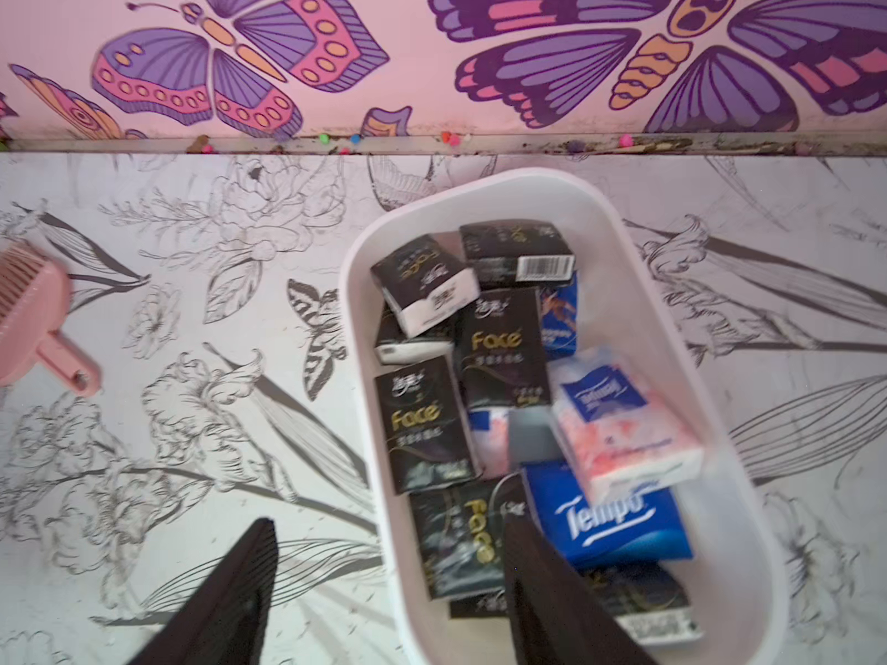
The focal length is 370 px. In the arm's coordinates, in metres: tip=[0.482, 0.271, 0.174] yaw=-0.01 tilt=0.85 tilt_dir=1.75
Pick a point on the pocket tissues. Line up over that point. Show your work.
Pocket tissues: pixel (499, 345)
Spot straight below the gripper: (433, 507)
Error right in the picture ≈ 0.040 m
Error up in the picture ≈ 0.078 m
Picture right, in the arm's axes = (cos(yaw), sin(yaw)) = (cos(-0.01), sin(-0.01)) = (1.000, -0.010)
Picture up, in the arm's axes = (-sin(yaw), cos(yaw)) = (0.010, 1.000)
Move = error right × picture right + error up × picture up = 0.040 × (1.000, -0.010) + 0.078 × (0.010, 1.000) = (0.041, 0.078) m
New position = tip + move = (0.482, 0.271) + (0.041, 0.078) = (0.523, 0.349) m
Length of the move = √(0.041² + 0.078²) = 0.088 m
Lined up already (within 0.02 m)? 0.088 ≥ 0.02, so no
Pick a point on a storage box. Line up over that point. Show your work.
Storage box: pixel (731, 536)
Spot straight below the gripper: (433, 507)
Error right in the picture ≈ 0.131 m
Error up in the picture ≈ -0.008 m
Picture right, in the arm's axes = (cos(yaw), sin(yaw)) = (cos(-0.01), sin(-0.01)) = (1.000, -0.010)
Picture up, in the arm's axes = (-sin(yaw), cos(yaw)) = (0.010, 1.000)
Move = error right × picture right + error up × picture up = 0.131 × (1.000, -0.010) + (-0.008) × (0.010, 1.000) = (0.131, -0.009) m
New position = tip + move = (0.482, 0.271) + (0.131, -0.009) = (0.613, 0.262) m
Length of the move = √(0.131² + (-0.009)²) = 0.131 m
Lined up already (within 0.02 m)? 0.131 ≥ 0.02, so no
